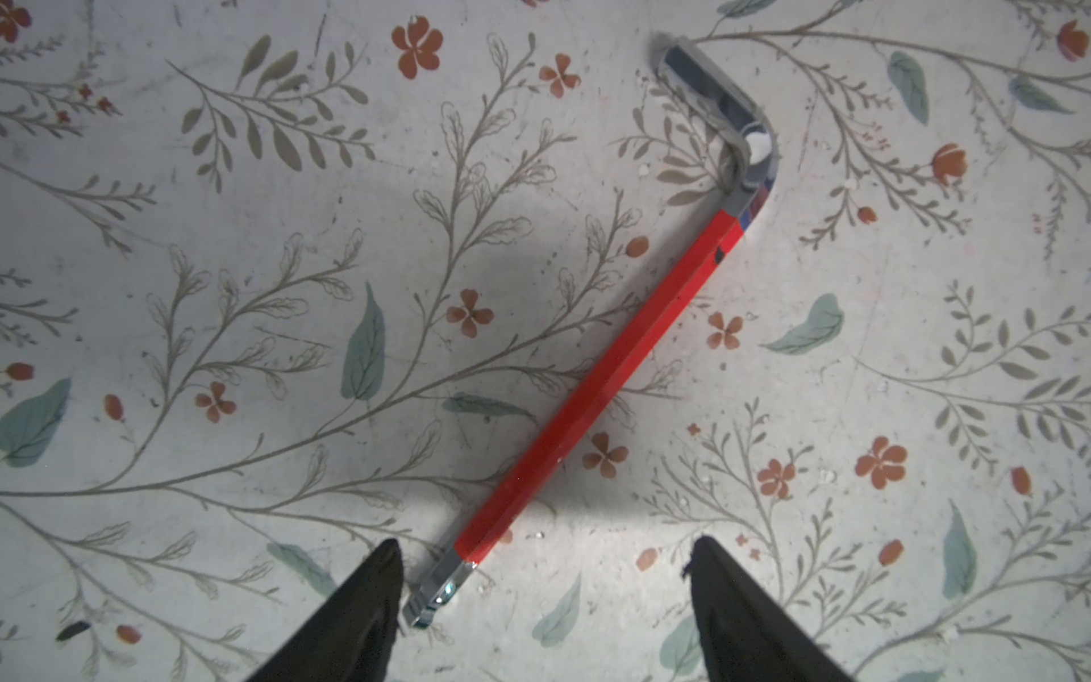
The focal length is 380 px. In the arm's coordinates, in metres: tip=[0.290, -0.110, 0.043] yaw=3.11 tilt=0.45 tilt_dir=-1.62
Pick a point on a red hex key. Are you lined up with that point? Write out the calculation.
Red hex key: pixel (595, 390)
Going straight down, the gripper lands at: (541, 502)
Offset right in the picture: about 0.017 m
Offset up in the picture: about 0.037 m
Picture right, in the arm's axes = (cos(yaw), sin(yaw)) = (cos(3.11), sin(3.11)) = (-1.000, 0.032)
Picture up, in the arm's axes = (-sin(yaw), cos(yaw)) = (-0.032, -1.000)
Move = offset right * picture right + offset up * picture up = 0.017 * (-1.000, 0.032) + 0.037 * (-0.032, -1.000) = (-0.018, -0.036) m
New position = tip + move = (0.290, -0.110) + (-0.018, -0.036) = (0.272, -0.146) m
Distance to move = sqrt((-0.018)^2 + (-0.036)^2) = 0.040 m
Lined up (within 0.02 m)? 0.040 >= 0.02, so no
